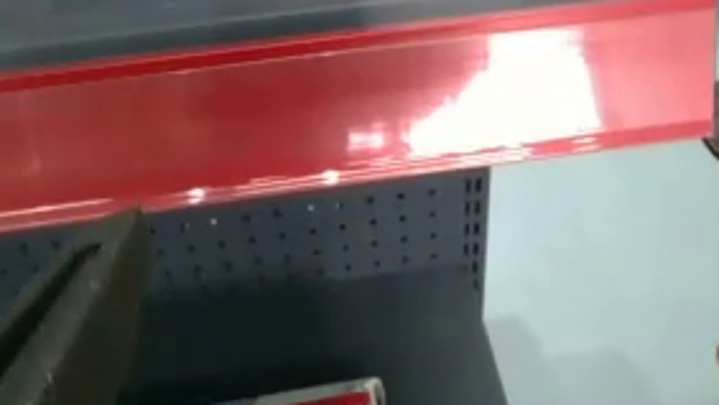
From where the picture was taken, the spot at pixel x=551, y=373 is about one hundred fourteen centimetres away.
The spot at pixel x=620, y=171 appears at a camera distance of one hundred thirty-nine centimetres.
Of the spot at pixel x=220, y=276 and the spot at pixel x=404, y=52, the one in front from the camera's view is the spot at pixel x=404, y=52.
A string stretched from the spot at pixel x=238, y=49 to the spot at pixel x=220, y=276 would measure forty-eight centimetres.
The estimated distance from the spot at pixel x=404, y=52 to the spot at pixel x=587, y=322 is one hundred four centimetres.
